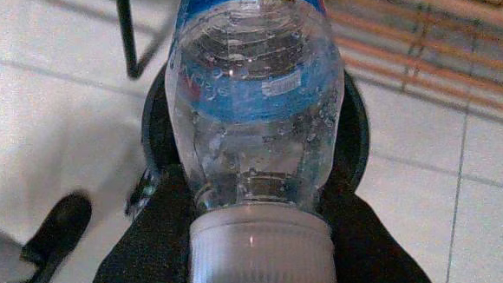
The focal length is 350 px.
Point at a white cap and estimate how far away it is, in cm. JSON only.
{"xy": [259, 266], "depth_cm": 5.9}
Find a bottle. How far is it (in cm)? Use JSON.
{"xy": [253, 79], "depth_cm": 8.1}
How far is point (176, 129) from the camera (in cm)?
8.7
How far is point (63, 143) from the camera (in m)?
0.617
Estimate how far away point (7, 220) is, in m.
0.591
